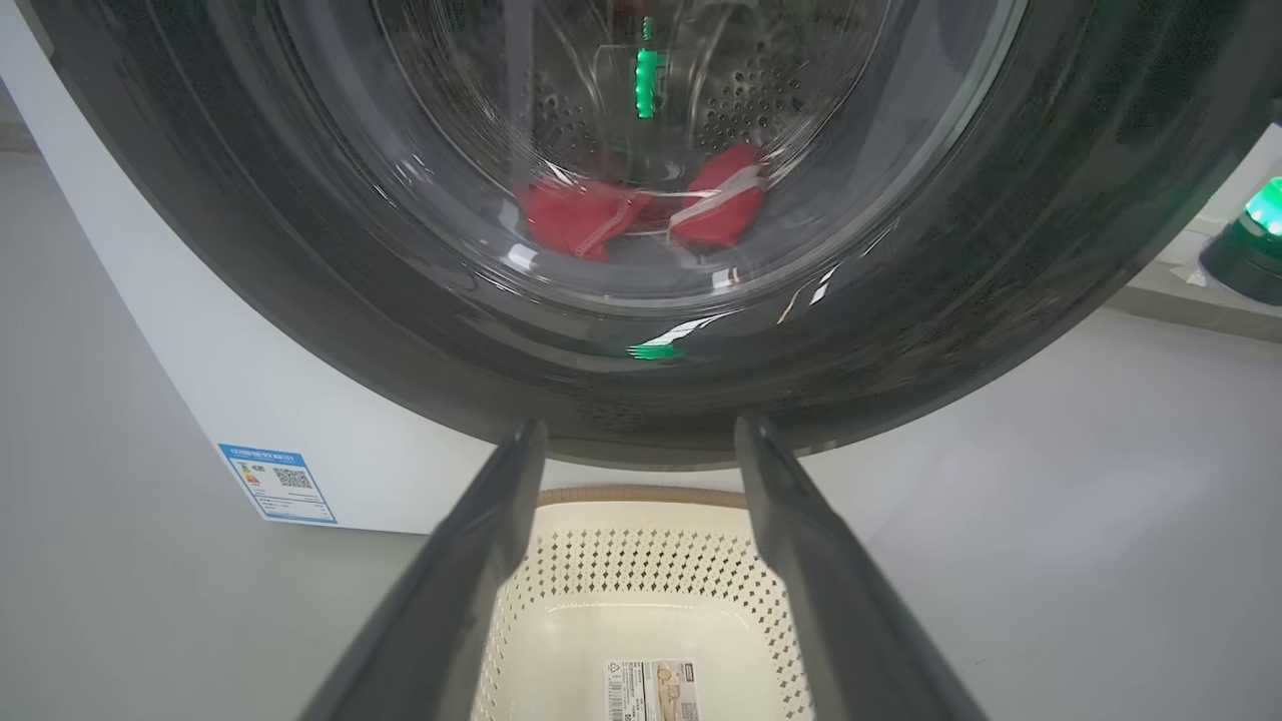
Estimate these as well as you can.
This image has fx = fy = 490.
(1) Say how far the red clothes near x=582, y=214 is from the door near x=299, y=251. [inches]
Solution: 6.2 inches
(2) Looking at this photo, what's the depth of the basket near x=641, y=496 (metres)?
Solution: 0.403 metres
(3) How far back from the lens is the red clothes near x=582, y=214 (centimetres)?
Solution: 31.2 centimetres
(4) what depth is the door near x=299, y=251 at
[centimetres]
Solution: 23.7 centimetres
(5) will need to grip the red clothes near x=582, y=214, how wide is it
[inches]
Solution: 2.6 inches
